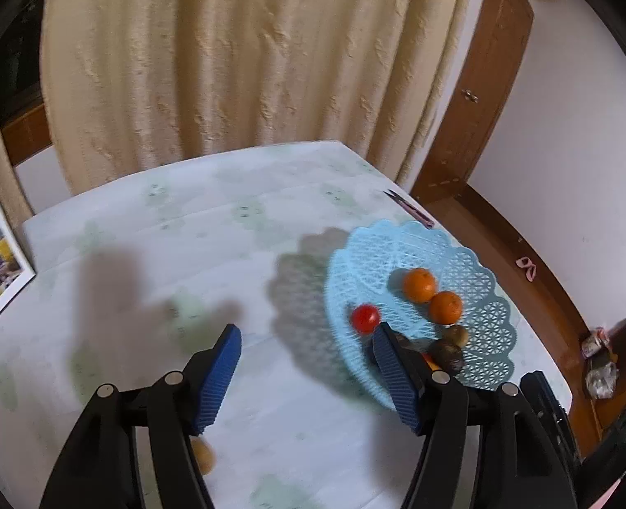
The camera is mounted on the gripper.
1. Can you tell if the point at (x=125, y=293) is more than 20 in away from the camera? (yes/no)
no
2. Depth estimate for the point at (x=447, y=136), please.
approx. 131.1 cm
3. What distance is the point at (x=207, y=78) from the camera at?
approx. 38.2 cm
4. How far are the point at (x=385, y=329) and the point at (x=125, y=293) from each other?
approx. 24.7 cm
